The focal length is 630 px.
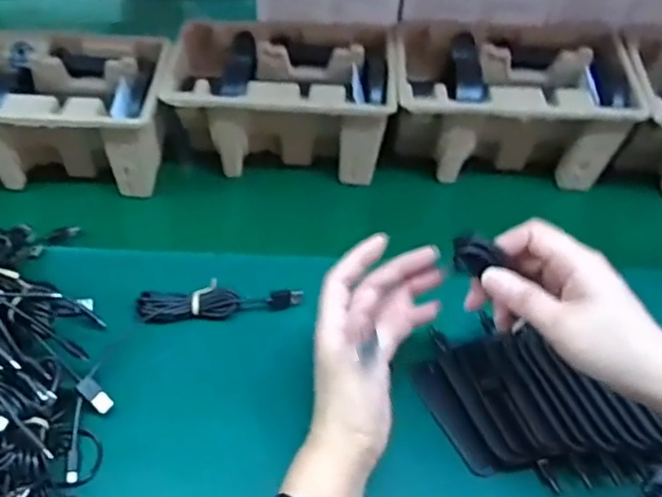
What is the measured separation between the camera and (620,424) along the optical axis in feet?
1.569

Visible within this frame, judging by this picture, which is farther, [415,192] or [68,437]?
[415,192]

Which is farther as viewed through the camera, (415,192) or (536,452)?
(415,192)

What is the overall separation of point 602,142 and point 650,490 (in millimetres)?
362

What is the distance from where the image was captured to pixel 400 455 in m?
0.478

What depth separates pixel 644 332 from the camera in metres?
0.370

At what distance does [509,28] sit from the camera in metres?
0.692

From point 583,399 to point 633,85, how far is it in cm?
32.3

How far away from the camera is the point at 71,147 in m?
0.622

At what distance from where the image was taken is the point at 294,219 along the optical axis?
2.433 ft

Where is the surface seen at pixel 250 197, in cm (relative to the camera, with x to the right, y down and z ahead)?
(-9.5, -5.9, 72.3)

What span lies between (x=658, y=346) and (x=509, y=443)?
14.1 centimetres

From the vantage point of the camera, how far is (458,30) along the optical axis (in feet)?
2.221

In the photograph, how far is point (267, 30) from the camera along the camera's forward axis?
2.210ft

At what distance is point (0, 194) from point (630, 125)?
63.4 cm

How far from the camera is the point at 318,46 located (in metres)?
0.664

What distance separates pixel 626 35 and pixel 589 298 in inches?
16.63

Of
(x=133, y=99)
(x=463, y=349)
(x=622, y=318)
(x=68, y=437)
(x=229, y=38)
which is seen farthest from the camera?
(x=229, y=38)

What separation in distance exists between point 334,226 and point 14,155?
1.178ft

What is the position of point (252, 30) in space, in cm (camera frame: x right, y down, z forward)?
(-8.6, -23.2, 67.1)

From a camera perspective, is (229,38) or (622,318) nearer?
(622,318)

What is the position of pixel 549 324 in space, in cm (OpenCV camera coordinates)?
(12.6, 4.5, 38.4)

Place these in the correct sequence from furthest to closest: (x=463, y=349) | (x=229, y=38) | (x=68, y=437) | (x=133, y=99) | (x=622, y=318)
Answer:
(x=229, y=38) → (x=133, y=99) → (x=463, y=349) → (x=68, y=437) → (x=622, y=318)
